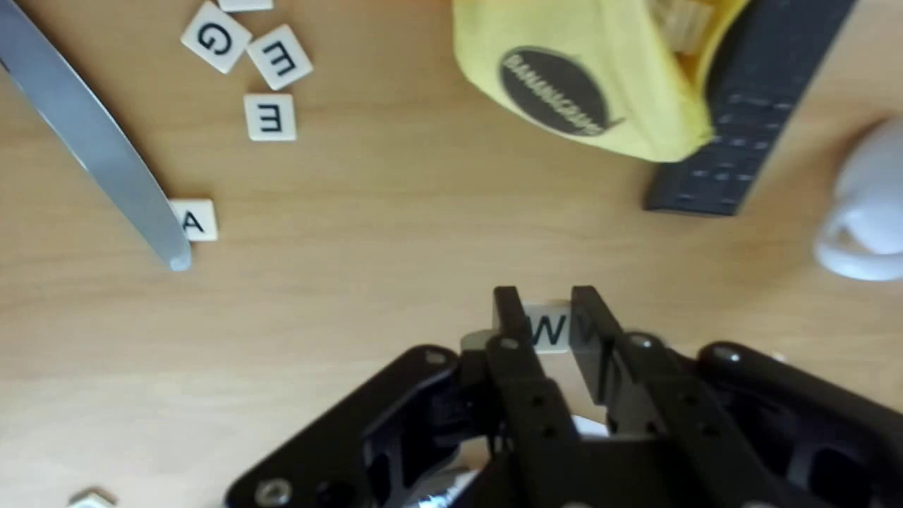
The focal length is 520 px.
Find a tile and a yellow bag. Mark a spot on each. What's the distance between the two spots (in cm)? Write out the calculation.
Tile: at (200, 224), depth ~ 22.8 cm
Yellow bag: at (628, 70), depth ~ 18.5 cm
Gap across the image ~ 18.2 cm
Depth gap = 22.8 - 18.5 = 4.3 cm
Distance = sqrt(gap across the image**2 + depth gap**2) = sqrt(18.2**2 + 4.3**2) = 18.7 cm
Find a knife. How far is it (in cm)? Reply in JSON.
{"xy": [97, 146], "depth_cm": 20.5}
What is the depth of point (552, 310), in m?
0.17
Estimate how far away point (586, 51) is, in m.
0.18
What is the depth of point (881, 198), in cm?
24.7
